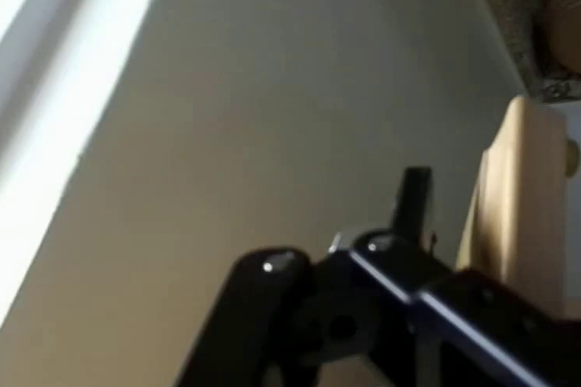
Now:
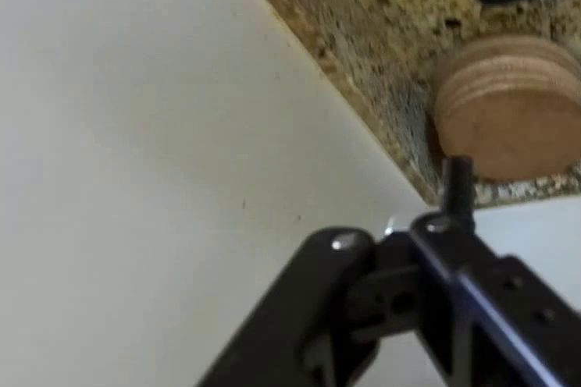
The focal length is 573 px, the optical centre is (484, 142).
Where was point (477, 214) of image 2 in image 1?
[570, 106]
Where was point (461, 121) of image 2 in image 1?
[572, 23]
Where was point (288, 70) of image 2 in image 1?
out of view
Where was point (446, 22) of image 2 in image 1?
out of view
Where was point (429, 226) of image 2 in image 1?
on the gripper
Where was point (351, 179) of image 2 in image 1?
[488, 64]
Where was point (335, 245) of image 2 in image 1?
on the gripper
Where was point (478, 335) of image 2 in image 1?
on the gripper
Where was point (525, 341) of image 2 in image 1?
on the gripper
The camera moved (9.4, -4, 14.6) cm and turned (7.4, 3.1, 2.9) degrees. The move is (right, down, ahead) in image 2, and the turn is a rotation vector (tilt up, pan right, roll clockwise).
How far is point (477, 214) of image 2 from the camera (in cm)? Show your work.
Same point in image 1: (570, 106)
Lens distortion: small
Without the rotation = (570, 106) rotated by (-7.4, -3.1, -2.9) degrees = (538, 177)
Parallax in x = 538 - 477 = 61 px
Pixels from centre = 538 - 484 = 54 px
Depth = (focal length × move right - pixels from centre × move ahead) / parallax = (573 × 9.4 - 54 × 14.6) / 61 = (5386.2 - 788.4) / 61 = 4597.8 / 61 = 75.4 cm
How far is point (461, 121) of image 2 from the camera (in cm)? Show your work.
Same point in image 1: (572, 23)
Lens distortion: small
Without the rotation = (572, 23) rotated by (-7.4, -3.1, -2.9) degrees = (535, 96)
Parallax in x = 535 - 461 = 74 px
Pixels from centre = 535 - 484 = 51 px
Depth = (focal length × move right - pixels from centre × move ahead) / parallax = (573 × 9.4 - 51 × 14.6) / 74 = (5386.2 - 744.6) / 74 = 4641.6 / 74 = 62.7 cm
